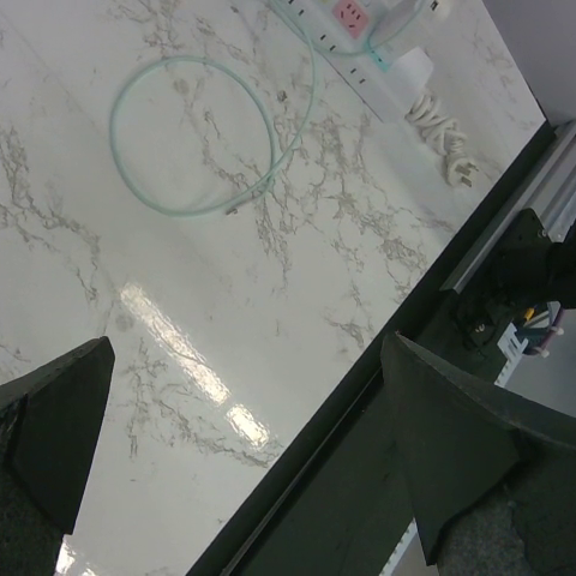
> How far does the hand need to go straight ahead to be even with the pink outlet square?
38.8 cm.
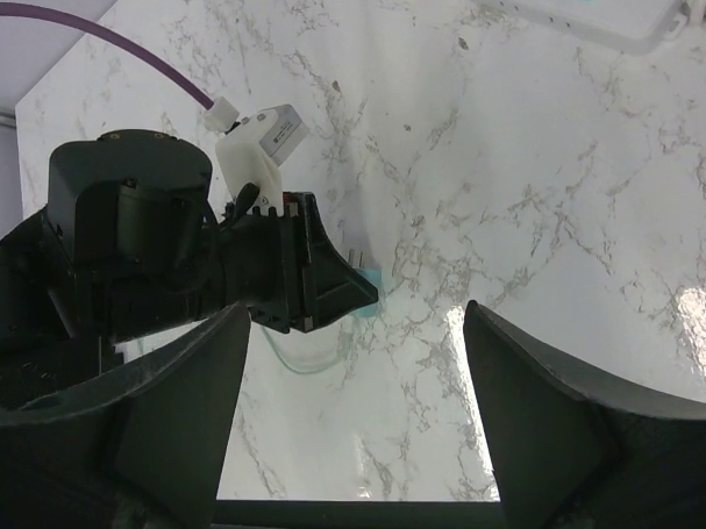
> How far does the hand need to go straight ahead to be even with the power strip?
21.7 cm.
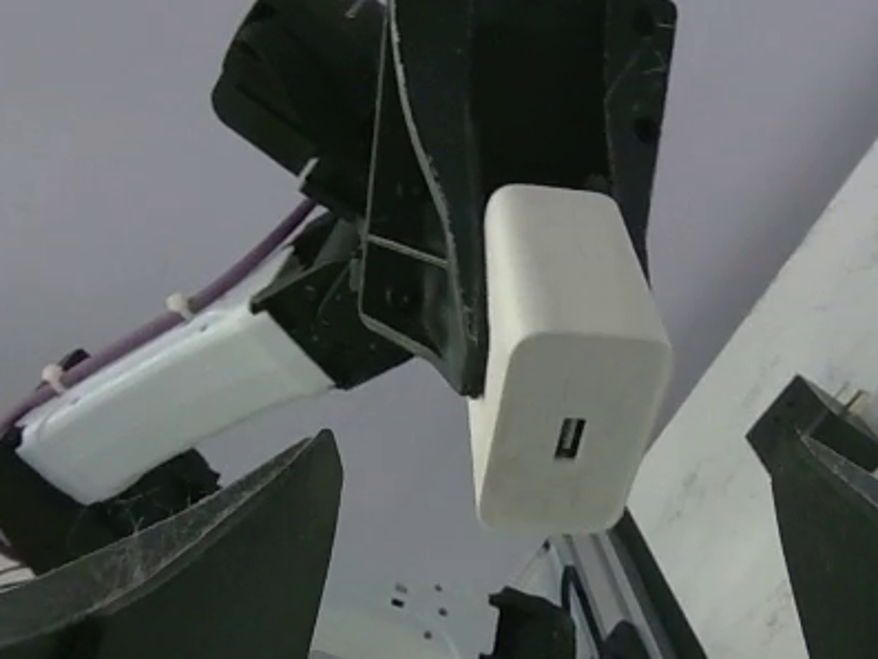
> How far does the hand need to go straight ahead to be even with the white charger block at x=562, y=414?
1.7 cm.
